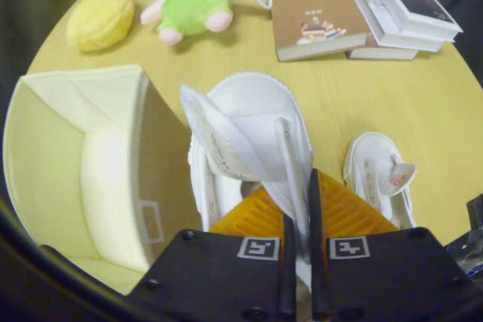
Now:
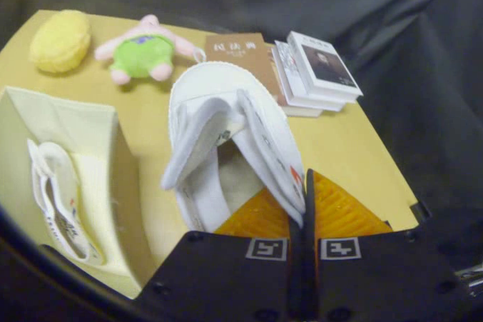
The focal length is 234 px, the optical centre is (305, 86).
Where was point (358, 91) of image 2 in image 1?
[457, 27]
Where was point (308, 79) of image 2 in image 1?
[399, 13]
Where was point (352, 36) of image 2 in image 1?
out of view
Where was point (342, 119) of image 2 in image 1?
[438, 63]
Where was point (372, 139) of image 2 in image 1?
[473, 88]
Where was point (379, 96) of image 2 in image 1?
[469, 40]
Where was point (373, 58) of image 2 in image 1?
out of view
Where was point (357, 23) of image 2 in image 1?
out of view
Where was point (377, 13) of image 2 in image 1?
out of view
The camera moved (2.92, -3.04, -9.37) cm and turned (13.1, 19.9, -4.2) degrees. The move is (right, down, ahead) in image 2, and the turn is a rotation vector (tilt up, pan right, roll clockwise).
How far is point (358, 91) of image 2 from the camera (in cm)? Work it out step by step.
Match in image 1: (457, 27)
Lens distortion: too large to triangulate
Depth ≈ 64.5 cm
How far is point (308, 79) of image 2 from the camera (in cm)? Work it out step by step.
Match in image 1: (399, 13)
Lens distortion: too large to triangulate
Depth ≈ 59.2 cm
